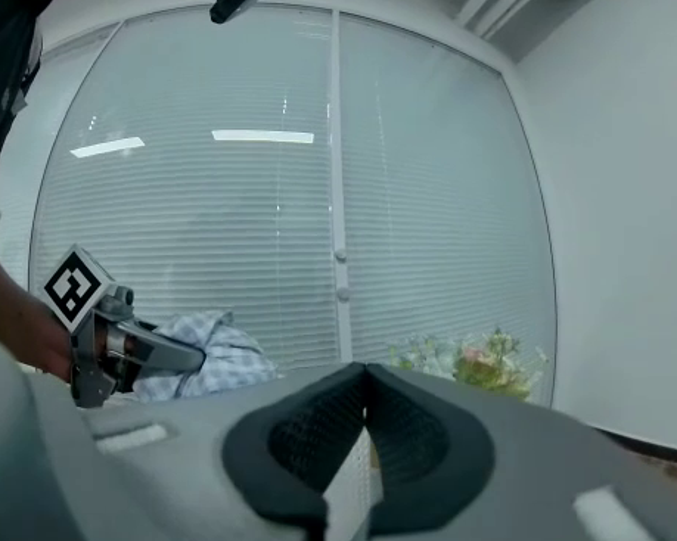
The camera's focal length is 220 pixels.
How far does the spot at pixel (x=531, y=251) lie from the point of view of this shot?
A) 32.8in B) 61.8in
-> A
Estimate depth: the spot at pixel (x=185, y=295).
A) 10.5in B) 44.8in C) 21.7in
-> C
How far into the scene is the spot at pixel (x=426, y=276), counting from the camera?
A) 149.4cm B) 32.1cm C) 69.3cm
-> C
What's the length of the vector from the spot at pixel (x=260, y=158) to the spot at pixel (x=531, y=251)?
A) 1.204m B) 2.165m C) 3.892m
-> A
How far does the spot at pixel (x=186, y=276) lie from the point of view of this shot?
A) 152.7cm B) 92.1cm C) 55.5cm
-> C
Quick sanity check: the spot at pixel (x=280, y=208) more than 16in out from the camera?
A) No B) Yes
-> B
